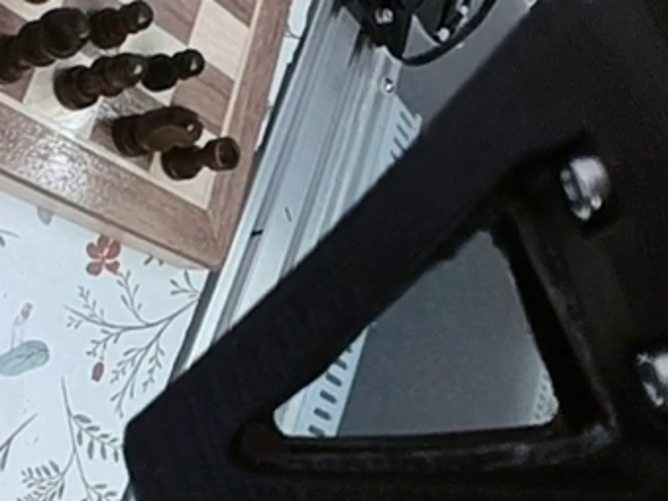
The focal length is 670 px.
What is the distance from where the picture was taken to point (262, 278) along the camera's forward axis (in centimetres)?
34.5

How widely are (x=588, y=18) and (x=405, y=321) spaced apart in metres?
0.399

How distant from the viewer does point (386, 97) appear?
0.441 metres

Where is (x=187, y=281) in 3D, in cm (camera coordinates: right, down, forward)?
(-6.8, 1.5, 30.6)

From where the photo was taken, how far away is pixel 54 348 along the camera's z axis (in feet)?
0.815

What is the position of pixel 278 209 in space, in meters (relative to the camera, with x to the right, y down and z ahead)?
(-0.030, -0.022, 0.355)

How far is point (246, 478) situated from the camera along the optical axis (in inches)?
3.03

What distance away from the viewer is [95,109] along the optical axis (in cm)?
23.7

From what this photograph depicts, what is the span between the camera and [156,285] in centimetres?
29.0

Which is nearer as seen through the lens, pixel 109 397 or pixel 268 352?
pixel 268 352

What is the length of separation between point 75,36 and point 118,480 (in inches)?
7.54

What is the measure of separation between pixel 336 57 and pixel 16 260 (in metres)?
0.241

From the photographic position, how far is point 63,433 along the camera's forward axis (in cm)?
25.1

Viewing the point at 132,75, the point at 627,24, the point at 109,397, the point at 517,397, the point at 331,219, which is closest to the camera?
the point at 627,24

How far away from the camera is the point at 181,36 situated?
270 millimetres

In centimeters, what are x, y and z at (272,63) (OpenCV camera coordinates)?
(-2.9, -9.1, 31.7)

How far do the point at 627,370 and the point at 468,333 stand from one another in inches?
18.76

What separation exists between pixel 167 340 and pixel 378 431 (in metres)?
0.187

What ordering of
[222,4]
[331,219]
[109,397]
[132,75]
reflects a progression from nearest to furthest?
[132,75] → [109,397] → [222,4] → [331,219]

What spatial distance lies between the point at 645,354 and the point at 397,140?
398 mm

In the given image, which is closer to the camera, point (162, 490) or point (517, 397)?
point (162, 490)

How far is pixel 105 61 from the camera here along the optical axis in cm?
20.7
